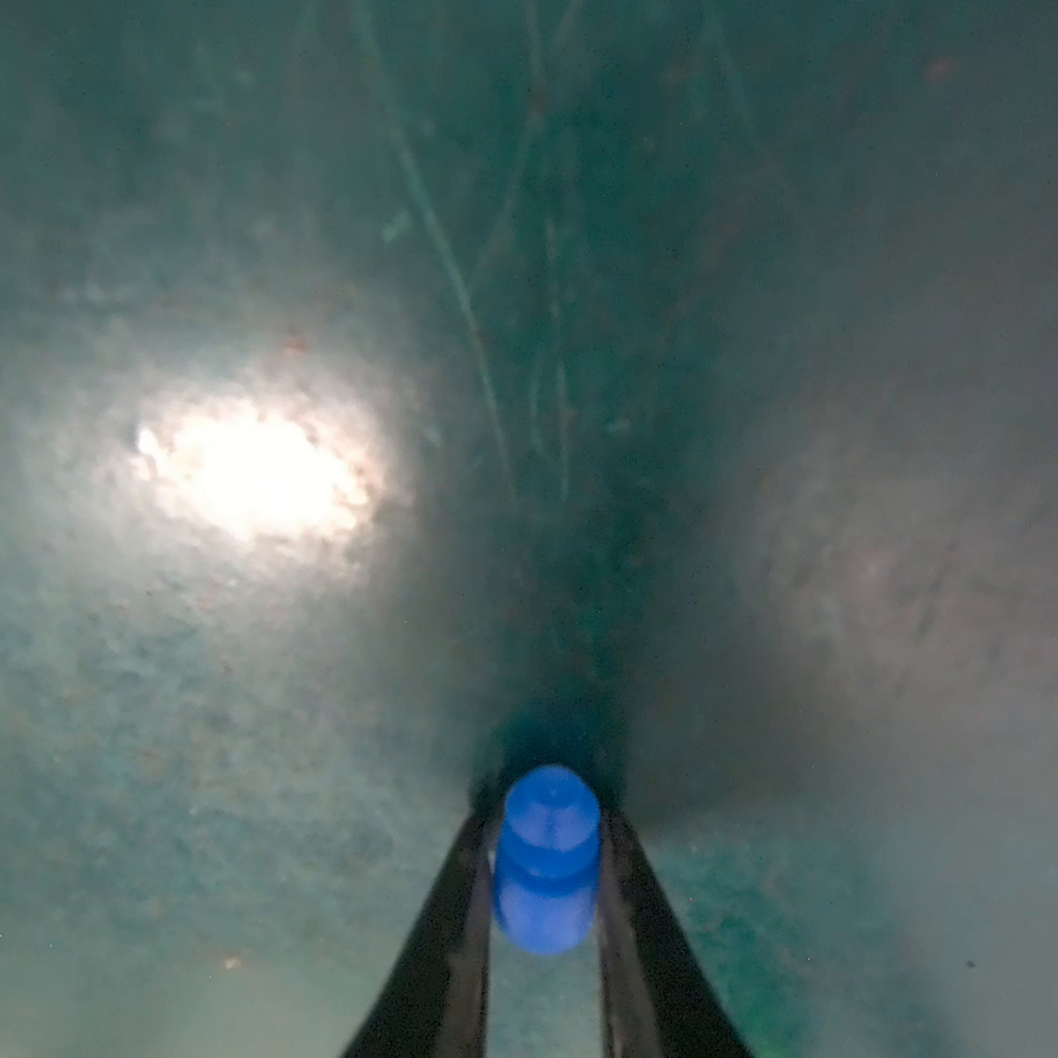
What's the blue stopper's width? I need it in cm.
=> 1.4 cm
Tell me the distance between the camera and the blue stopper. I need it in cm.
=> 8.1 cm
